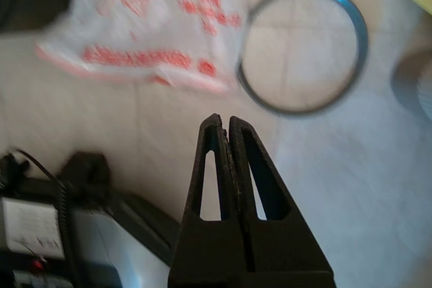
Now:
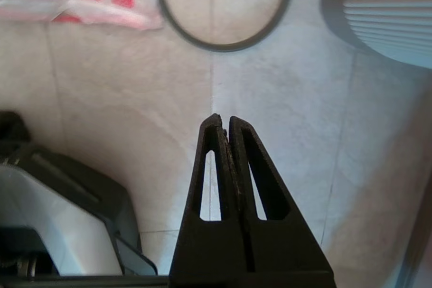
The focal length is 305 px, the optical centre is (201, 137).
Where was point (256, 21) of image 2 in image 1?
[325, 90]
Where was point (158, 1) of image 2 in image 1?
[237, 69]
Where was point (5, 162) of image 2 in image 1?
[102, 210]
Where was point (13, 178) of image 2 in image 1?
[106, 224]
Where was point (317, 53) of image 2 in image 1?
[383, 123]
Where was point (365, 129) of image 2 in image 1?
[429, 200]
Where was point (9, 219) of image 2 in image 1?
[96, 257]
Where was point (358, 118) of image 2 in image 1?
[422, 188]
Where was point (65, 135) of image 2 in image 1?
[139, 176]
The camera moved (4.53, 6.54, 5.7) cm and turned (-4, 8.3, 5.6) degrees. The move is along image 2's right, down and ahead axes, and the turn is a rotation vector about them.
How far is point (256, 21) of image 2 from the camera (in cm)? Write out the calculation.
Match in image 1: (325, 90)
Lens distortion: small
Corrected for the turn = (325, 90) rotated by (4, -8.3, -5.6) degrees = (272, 61)
Parallax in y = 61 − 21 = 40 px
Pixels from centre = 61 − 137 = -76 px
Depth = (focal length × move down − pixels from centre × move ahead) ÷ parallax = (305 × 6.54 − (-76) × 5.7) ÷ 40 = (1994.7 − (-433.2)) ÷ 40 = 2427.9 ÷ 40 = 60.7 cm
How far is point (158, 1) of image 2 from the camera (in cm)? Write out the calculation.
Match in image 1: (237, 69)
Lens distortion: small
Corrected for the turn = (237, 69) rotated by (4, -8.3, -5.6) degrees = (185, 46)
Parallax in y = 46 − 1 = 45 px
Pixels from centre = 46 − 137 = -91 px
Depth = (focal length × move down − pixels from centre × move ahead) ÷ parallax = (305 × 6.54 − (-91) × 5.7) ÷ 45 = (1994.7 − (-518.7)) ÷ 45 = 2513.4 ÷ 45 = 55.9 cm
